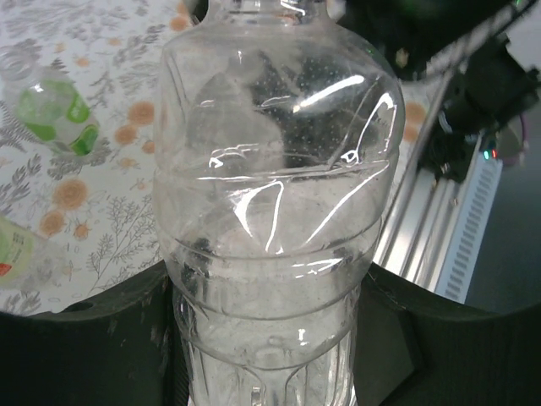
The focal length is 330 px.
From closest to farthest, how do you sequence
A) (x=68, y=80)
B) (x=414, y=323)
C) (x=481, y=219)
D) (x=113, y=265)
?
(x=414, y=323)
(x=68, y=80)
(x=113, y=265)
(x=481, y=219)

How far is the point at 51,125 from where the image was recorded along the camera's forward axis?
1.155ft

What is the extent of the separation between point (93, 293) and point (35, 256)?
0.084 m

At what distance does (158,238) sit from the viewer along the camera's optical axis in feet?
1.359

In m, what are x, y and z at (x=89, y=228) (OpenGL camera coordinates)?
(-0.222, -0.031, -0.410)

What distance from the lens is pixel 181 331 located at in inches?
4.10

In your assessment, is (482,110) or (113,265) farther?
(482,110)

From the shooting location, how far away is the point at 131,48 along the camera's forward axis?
0.509 meters

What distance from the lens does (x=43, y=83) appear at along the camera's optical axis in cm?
32.5

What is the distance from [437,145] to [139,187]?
428mm

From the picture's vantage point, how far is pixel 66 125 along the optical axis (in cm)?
36.3

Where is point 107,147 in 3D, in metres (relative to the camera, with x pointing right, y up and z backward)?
(-0.218, 0.077, -0.449)

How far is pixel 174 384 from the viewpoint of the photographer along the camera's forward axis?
0.329ft

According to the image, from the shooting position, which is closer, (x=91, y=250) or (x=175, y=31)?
(x=91, y=250)

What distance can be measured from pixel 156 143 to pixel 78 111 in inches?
4.25

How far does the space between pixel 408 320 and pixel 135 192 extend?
416 mm

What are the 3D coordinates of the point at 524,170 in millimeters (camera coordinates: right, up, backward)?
(393, 51, -500)

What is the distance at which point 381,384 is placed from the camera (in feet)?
0.283

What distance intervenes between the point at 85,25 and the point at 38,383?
615mm

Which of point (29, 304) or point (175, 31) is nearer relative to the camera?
point (29, 304)

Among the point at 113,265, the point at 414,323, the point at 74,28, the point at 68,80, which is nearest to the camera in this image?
the point at 414,323

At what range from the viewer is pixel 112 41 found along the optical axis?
511mm

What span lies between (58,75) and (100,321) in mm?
374
